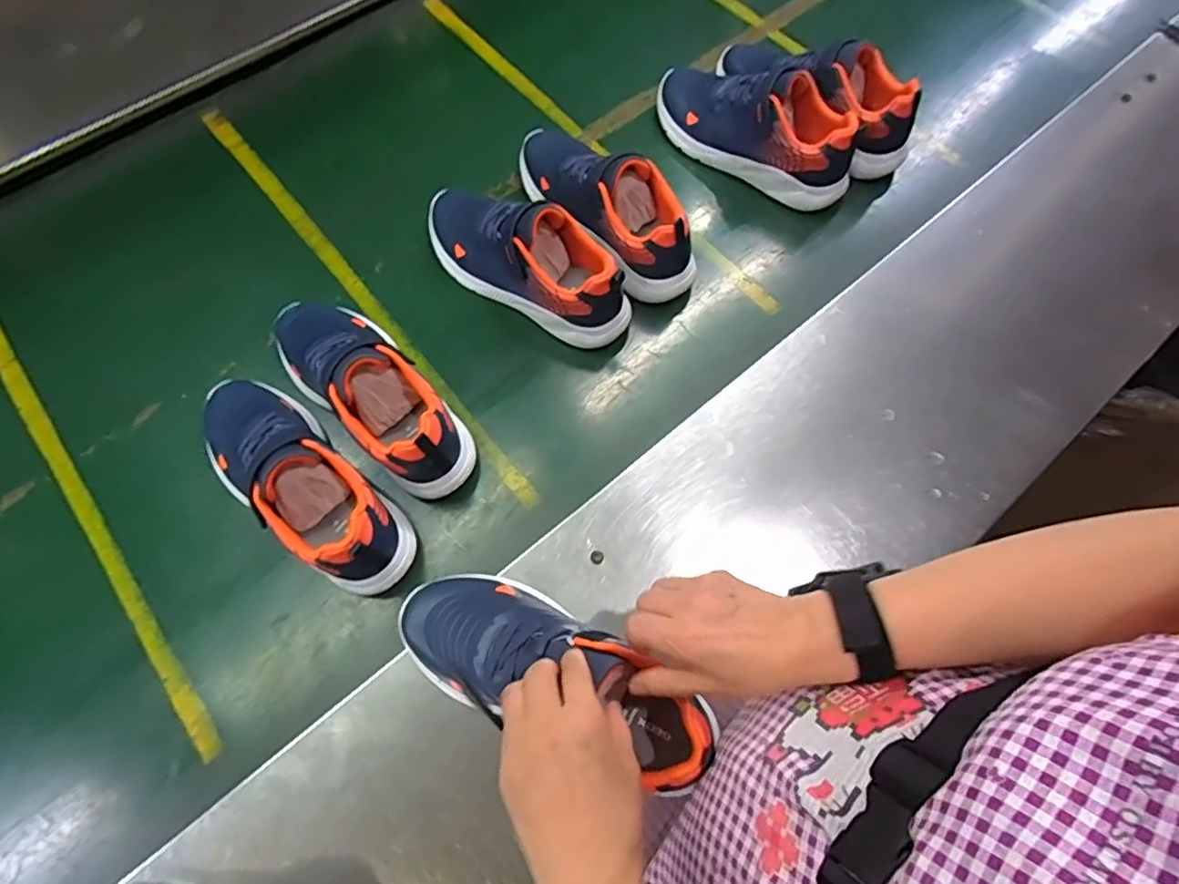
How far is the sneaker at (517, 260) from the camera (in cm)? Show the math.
Edges: (430, 200), (631, 314)
Physical size across the view ≈ 25.1 cm
Apparent size = √((631 − 430)² + (314 − 200)²) = 231 px
Focal length ≈ 600 px
Depth = focal length × physical size ÷ apparent size = 600 × 25.1 ÷ 231 = 65.2 cm
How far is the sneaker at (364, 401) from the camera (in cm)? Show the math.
Edges: (284, 307), (467, 481)
Physical size across the view ≈ 25.0 cm
Apparent size = √((467 − 284)² + (481 − 307)²) = 253 px
Depth = focal length × physical size ÷ apparent size = 600 × 25.0 ÷ 253 = 59.3 cm
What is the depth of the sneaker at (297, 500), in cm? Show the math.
Edges: (211, 389), (397, 583)
Physical size across the view ≈ 25.0 cm
Apparent size = √((397 − 211)² + (583 − 389)²) = 269 px
Depth = focal length × physical size ÷ apparent size = 600 × 25.0 ÷ 269 = 55.8 cm
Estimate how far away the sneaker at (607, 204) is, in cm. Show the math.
Edges: (529, 132), (690, 288)
Physical size across the view ≈ 25.5 cm
Apparent size = √((690 − 529)² + (288 − 132)²) = 224 px
Depth = focal length × physical size ÷ apparent size = 600 × 25.5 ÷ 224 = 68.3 cm
